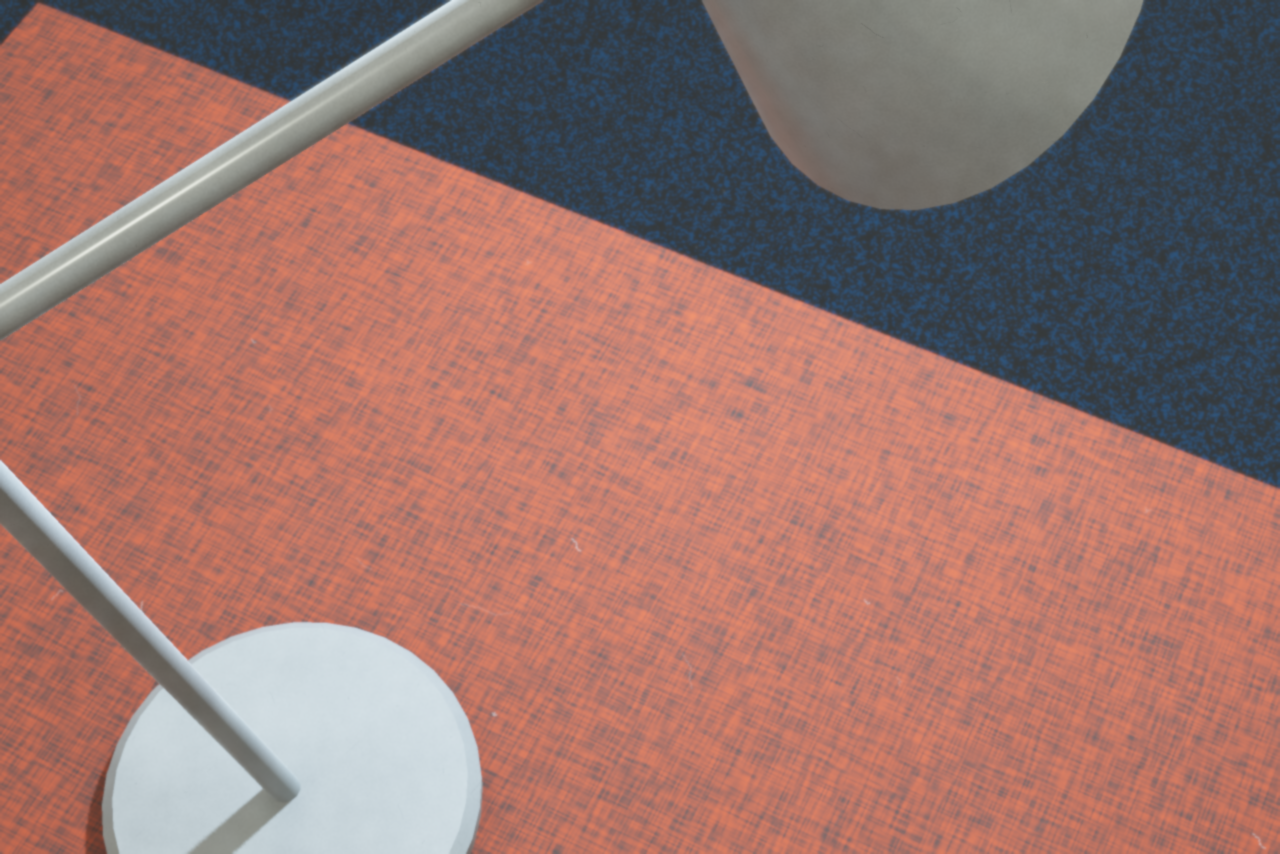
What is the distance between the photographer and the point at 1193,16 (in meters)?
2.066

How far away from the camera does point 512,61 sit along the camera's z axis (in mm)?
2034

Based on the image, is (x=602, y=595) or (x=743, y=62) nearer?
(x=743, y=62)

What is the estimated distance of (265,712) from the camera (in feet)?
2.743

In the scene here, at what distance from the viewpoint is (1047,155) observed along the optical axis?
1972 millimetres

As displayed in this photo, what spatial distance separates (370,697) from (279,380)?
17.3 centimetres

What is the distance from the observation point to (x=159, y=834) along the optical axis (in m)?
0.809

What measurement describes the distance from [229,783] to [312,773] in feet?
0.105

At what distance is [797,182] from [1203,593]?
1.113m

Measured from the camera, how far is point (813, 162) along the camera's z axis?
1.931 ft

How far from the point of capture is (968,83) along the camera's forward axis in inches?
21.15

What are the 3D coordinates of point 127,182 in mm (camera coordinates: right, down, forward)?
(-243, -116, 1003)

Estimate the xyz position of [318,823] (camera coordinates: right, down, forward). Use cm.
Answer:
(-12.3, 15.2, 81.1)

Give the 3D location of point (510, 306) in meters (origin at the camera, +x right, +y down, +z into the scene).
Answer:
(-0.059, -0.055, 0.964)

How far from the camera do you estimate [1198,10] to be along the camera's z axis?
207.0cm

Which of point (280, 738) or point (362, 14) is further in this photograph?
point (362, 14)

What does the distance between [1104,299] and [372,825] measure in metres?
1.219

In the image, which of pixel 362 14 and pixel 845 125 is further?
pixel 362 14

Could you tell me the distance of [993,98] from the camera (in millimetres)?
540

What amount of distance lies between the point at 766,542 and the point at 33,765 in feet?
1.024

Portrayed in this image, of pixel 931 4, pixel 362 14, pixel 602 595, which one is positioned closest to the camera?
pixel 931 4

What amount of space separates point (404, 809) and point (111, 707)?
0.135 meters

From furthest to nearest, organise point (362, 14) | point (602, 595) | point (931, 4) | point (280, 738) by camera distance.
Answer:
point (362, 14) > point (602, 595) > point (280, 738) > point (931, 4)
